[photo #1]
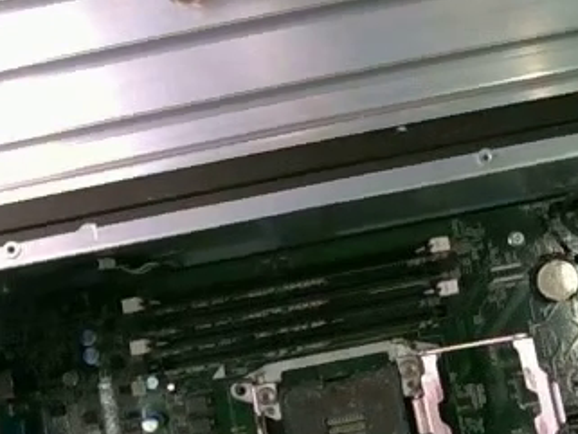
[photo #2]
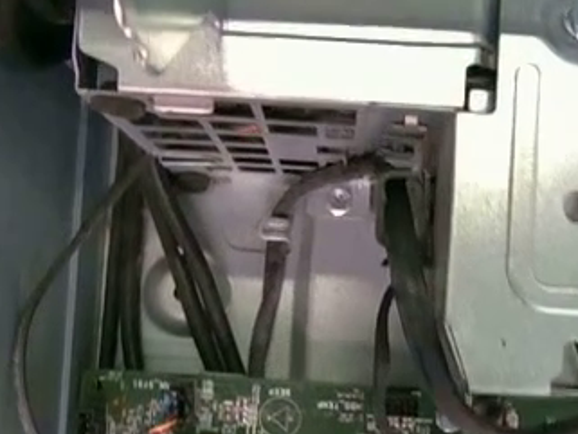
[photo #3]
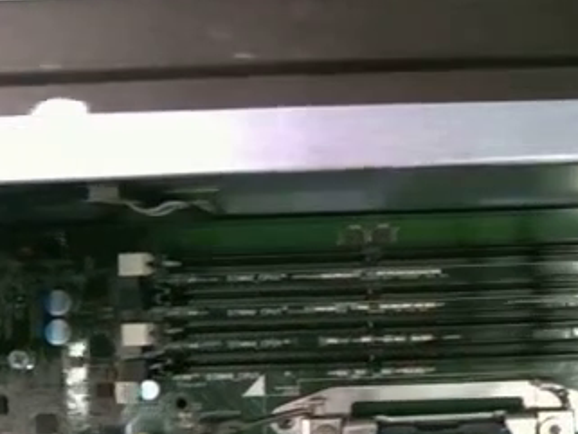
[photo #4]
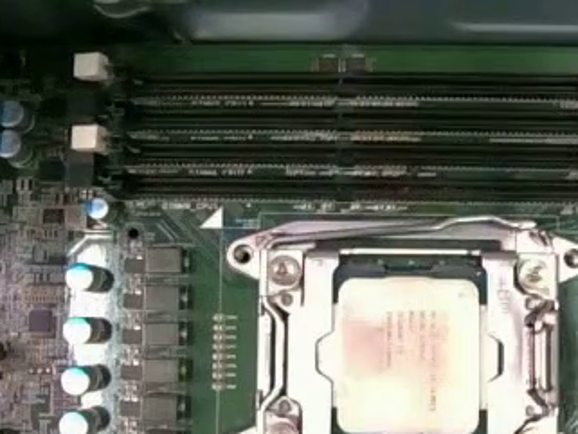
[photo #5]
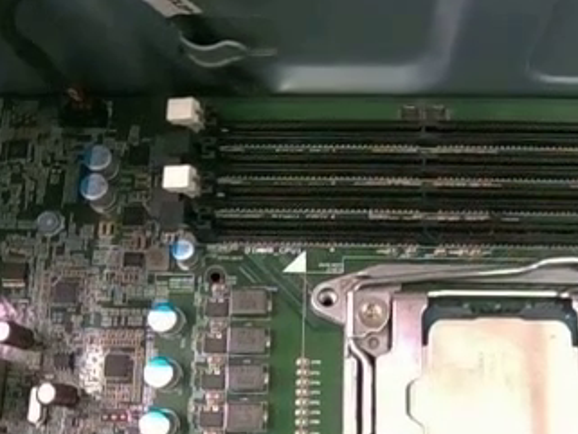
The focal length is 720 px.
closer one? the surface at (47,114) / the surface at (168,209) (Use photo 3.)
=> The surface at (47,114).
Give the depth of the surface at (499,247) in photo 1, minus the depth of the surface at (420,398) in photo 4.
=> 0.158 meters.
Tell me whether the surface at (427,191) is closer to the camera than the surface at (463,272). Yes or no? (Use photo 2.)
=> No.
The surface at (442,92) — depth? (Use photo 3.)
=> 0.073 meters.
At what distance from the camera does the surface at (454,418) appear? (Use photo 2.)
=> 0.151 meters.
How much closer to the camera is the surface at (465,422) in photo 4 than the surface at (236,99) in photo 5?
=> 0.034 meters.
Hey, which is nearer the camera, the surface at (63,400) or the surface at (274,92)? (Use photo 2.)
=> The surface at (274,92).
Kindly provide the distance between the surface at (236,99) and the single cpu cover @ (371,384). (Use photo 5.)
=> 0.094 meters.
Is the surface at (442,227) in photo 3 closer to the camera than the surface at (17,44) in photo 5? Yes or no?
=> No.
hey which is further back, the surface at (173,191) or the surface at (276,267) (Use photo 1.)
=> The surface at (276,267).
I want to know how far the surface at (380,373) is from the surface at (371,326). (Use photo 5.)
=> 0.013 meters.
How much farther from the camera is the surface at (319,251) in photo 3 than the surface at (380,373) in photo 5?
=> 0.032 meters.
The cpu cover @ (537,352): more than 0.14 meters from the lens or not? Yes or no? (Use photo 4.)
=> Yes.
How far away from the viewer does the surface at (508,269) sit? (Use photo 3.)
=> 0.215 meters.
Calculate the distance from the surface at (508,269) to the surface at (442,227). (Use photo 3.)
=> 0.024 meters.
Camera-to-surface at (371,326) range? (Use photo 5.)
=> 0.192 meters.
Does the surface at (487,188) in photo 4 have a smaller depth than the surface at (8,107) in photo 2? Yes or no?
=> No.
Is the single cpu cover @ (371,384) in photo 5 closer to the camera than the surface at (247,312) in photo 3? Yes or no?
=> Yes.
